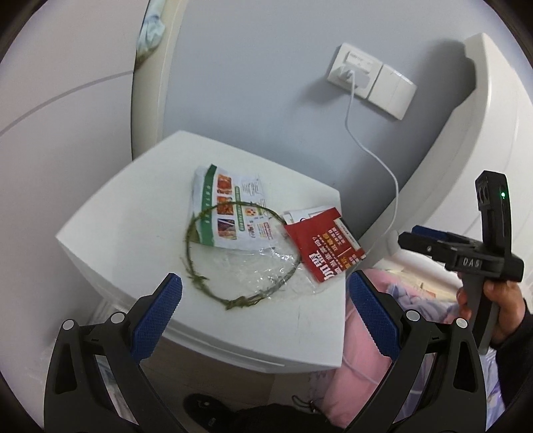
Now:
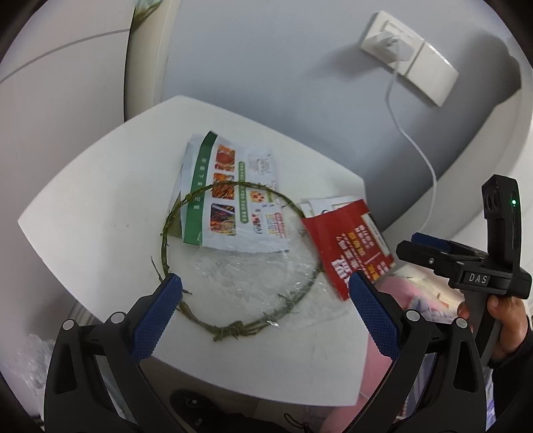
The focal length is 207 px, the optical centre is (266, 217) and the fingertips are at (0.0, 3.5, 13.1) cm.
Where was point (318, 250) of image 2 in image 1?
[298, 247]
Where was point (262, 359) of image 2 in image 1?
[261, 323]
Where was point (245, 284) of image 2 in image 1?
[246, 271]
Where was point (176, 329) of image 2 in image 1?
[198, 302]
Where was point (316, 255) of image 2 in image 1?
[296, 251]
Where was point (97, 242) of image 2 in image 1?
[135, 248]
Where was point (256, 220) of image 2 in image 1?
[250, 228]
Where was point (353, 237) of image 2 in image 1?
[326, 237]
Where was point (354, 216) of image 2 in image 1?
[327, 220]
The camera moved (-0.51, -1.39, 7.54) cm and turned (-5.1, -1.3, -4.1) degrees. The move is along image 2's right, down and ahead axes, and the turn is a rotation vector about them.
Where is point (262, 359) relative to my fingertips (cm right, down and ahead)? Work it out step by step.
Same point in image 1: (261, 323)
Lens distortion: too large to triangulate
Estimated depth ≈ 12.4 cm
Right of the camera ≈ -0.3 cm
Down from the camera ≈ 10.4 cm
Offset = (right, down, depth) - fingertips = (-0.3, 10.4, 12.4) - (0.0, 3.5, 13.1) = (-0.3, 6.9, -0.7) cm
Between the fingers? no
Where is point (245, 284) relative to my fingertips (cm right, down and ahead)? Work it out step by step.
Same point in image 1: (246, 271)
Lens distortion: small
Without the rotation = (246, 271) rotated by (5.1, 1.3, 4.1) degrees = (248, 250)
Shift in y = 250 - 284 = -34 px
Pixels from centre = 250 - 217 = 33 px
Depth = (focal length * move down - pixels from centre * move ahead) / shift = (207 * (-1.39) - 33 * 7.54) / (-34) = (-287.73 - 248.82) / (-34) = -536.55 / (-34) = 15.8 cm
Right of the camera ≈ -1.6 cm
Down from the camera ≈ 5.4 cm
Offset = (right, down, depth) - fingertips = (-1.6, 5.4, 15.8) - (0.0, 3.5, 13.1) = (-1.6, 1.9, 2.7) cm
Between the fingers? no
